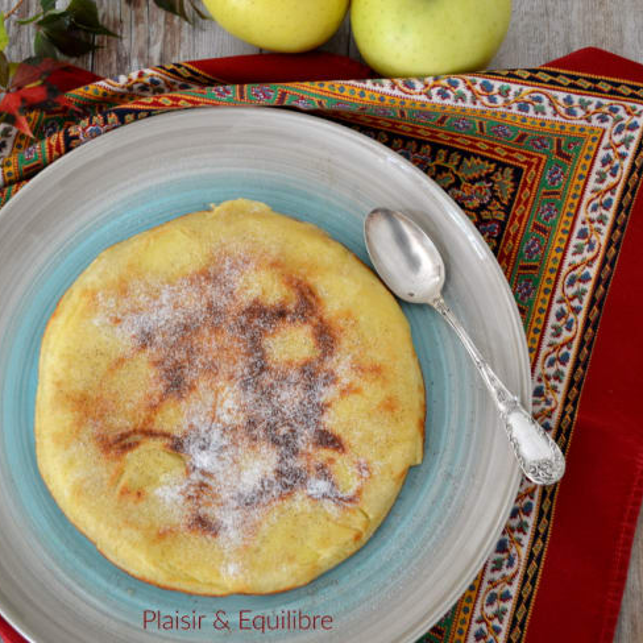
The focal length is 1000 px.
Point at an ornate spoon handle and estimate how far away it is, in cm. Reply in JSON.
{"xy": [513, 415], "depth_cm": 43.1}
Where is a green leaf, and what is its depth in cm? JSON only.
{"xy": [65, 34], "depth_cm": 48.9}
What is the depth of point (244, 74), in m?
0.485
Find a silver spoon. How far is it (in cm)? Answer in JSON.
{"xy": [426, 285], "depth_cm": 44.8}
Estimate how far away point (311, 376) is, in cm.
43.5
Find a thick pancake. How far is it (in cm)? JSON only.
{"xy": [229, 401], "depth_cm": 43.2}
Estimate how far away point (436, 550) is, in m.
0.437
